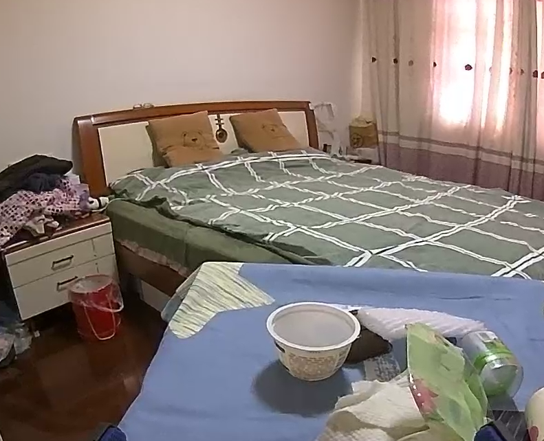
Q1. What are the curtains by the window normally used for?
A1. Blocking light and giving privacy

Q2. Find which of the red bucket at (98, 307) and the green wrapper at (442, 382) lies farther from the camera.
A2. the red bucket

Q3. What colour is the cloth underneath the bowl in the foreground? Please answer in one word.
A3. Blue

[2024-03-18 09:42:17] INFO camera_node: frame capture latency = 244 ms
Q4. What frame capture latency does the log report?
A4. The log reports a frame capture latency of 244 ms.

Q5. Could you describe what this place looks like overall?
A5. This is a bedroom with a large wooden-framed bed, two cushions against the headboard and a bright curtained window. Clothes are piled on a nightstand beside a bucket on the floor. In the foreground, a cloth-covered surface holds a bowl, crumpled paper and a few other items.

